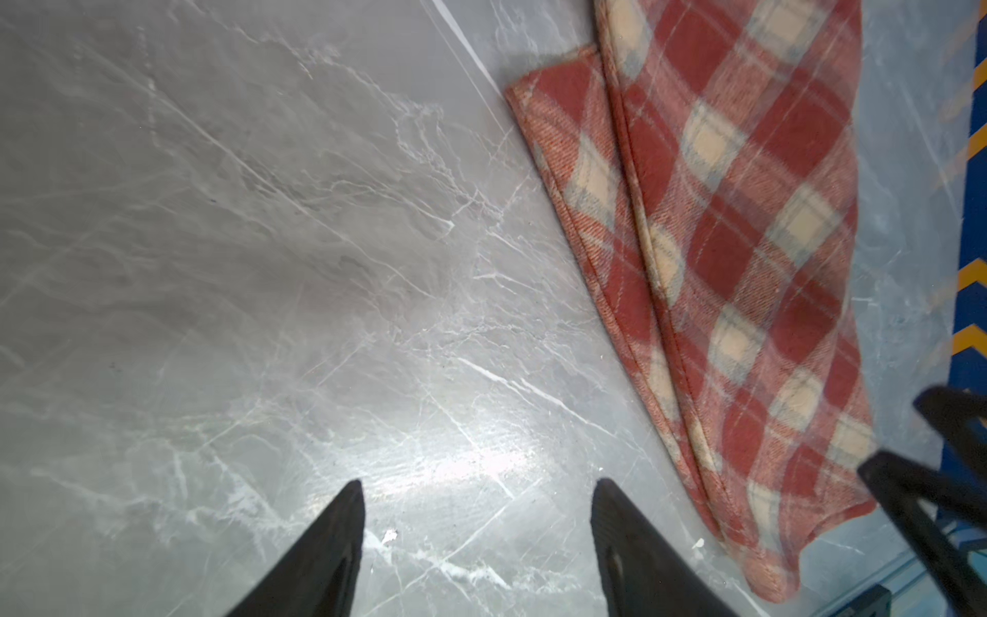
### Need to align with the plaid cloth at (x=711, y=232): what's my horizontal and vertical correction in mm?
159 millimetres to the right; 22 millimetres up

### How far in front of the end effector tip, along its axis, is the plaid cloth in mm?
Approximately 165 millimetres

